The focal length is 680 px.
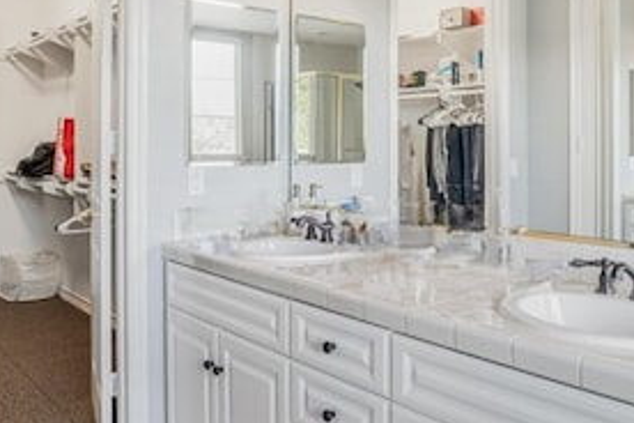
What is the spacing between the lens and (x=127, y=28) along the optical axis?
257 cm

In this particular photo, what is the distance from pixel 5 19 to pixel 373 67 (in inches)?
172

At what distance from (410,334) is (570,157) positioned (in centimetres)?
79

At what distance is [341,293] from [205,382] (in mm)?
857

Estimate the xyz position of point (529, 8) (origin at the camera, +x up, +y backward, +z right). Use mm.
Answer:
(629, -1973, 658)

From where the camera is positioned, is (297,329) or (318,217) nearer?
(297,329)

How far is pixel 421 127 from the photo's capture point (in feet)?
8.11

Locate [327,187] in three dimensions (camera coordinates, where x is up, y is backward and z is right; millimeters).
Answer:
(111, -2897, 59)

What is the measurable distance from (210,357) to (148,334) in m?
0.41

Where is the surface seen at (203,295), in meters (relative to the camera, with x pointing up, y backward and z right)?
(-0.27, -2.43, -0.37)

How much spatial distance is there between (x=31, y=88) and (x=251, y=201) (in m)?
3.92

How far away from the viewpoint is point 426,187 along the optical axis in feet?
8.06

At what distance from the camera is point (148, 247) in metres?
2.68

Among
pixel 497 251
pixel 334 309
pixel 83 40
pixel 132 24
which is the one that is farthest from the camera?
pixel 83 40

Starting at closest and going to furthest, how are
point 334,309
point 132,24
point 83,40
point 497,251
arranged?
point 334,309, point 497,251, point 132,24, point 83,40

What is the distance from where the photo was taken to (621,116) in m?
1.78

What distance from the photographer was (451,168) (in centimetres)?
235

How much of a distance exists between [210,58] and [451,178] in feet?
3.63

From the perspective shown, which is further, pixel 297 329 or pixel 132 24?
pixel 132 24

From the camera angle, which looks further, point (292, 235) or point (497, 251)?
point (292, 235)

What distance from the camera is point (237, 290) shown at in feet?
7.30

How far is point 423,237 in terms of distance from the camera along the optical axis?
2.45 metres

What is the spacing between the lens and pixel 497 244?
2.15 m
